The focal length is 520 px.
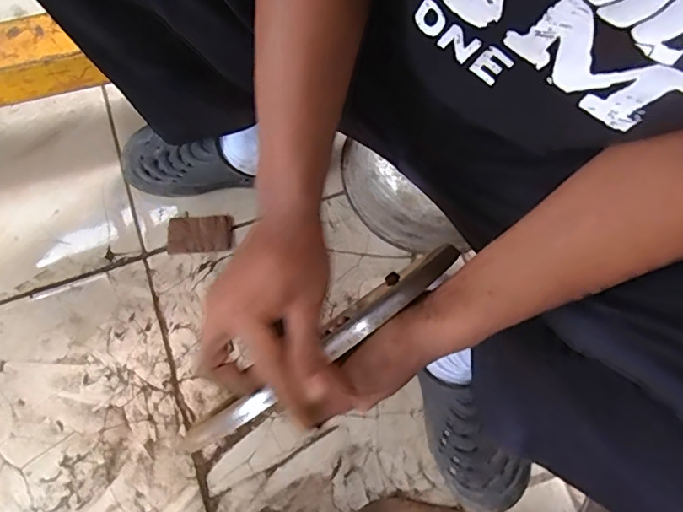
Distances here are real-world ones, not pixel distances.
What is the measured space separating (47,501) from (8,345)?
0.626 ft

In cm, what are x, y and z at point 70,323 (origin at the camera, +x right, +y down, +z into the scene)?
(-34.8, 8.6, 63.1)

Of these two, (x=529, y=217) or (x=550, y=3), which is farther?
(x=529, y=217)

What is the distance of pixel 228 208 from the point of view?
683 millimetres

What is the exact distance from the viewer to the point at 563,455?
505mm

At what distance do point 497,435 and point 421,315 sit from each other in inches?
10.55

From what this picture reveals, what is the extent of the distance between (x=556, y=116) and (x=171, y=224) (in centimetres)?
49.5

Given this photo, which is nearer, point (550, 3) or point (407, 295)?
point (550, 3)

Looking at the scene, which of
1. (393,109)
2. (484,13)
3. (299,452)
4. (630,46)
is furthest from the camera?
(299,452)

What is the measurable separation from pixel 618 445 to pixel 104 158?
2.167 feet

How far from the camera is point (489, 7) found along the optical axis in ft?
0.996

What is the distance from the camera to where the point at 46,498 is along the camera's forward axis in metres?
0.584

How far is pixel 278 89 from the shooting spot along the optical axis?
0.354 metres

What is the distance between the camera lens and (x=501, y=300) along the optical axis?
366mm

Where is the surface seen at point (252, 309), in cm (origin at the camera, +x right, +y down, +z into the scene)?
(-6.0, 3.4, 33.6)

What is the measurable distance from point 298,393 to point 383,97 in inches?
9.44

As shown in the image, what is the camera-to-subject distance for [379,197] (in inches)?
24.70

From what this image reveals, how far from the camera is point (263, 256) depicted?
0.343m

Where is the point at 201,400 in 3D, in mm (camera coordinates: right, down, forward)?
(-175, 175, 635)

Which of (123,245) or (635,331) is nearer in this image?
(635,331)

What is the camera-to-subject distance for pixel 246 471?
623mm

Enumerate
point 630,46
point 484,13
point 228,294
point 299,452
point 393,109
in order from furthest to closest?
point 299,452 → point 393,109 → point 228,294 → point 484,13 → point 630,46

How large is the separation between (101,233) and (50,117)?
0.649 feet
